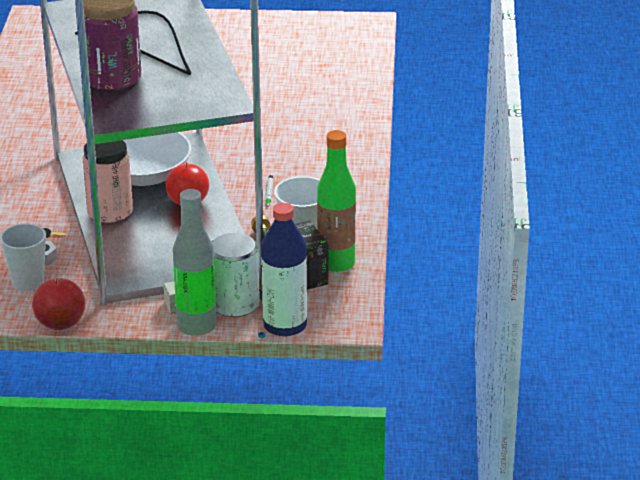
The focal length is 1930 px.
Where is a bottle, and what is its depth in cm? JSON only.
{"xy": [284, 275], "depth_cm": 283.2}
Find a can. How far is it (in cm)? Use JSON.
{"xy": [236, 274], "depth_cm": 288.6}
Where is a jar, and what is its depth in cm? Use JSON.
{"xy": [112, 43], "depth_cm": 286.0}
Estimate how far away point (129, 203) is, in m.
3.13
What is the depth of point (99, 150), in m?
3.07
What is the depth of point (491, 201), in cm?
353.3
